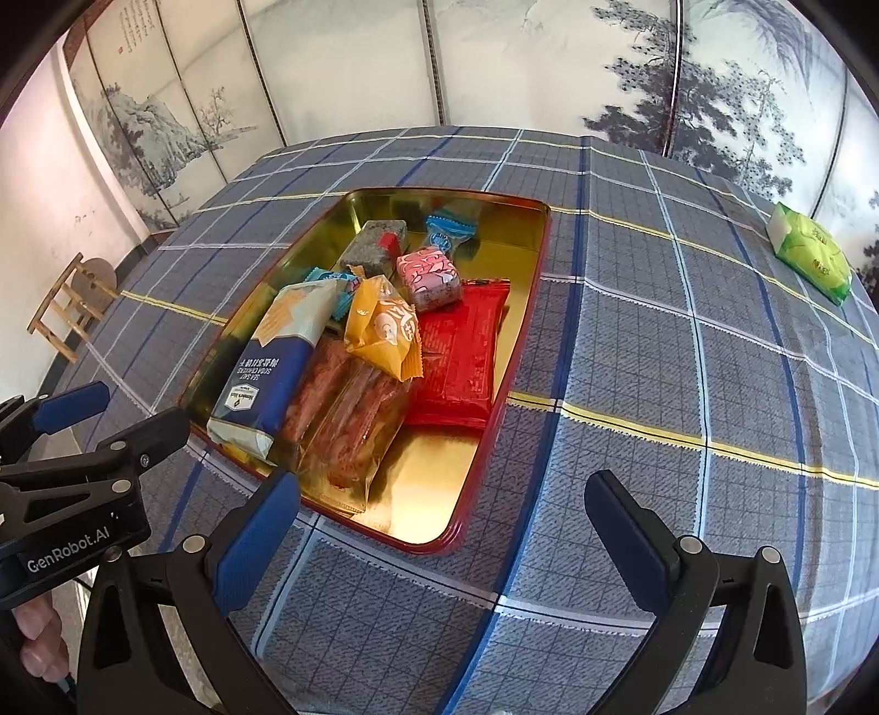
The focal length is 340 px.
I'd like to know which is nearer the camera: the orange packet at (383, 329) or the red packet at (455, 363). The orange packet
Any idea how far the gold-lined tin tray at (440, 484) is from the orange packet at (383, 329)? In cm, please. ~8.4 cm
Tell me the distance from the viewpoint to the blue soda cracker pack at (274, 363). In cm, please. ~17.6 cm
which one is more distant the pink wrapped cake at (432, 277) or the gold-lined tin tray at (440, 484) The pink wrapped cake
will need to grip the pink wrapped cake at (432, 277), how wide is it
In cm, please. ~3.3 cm
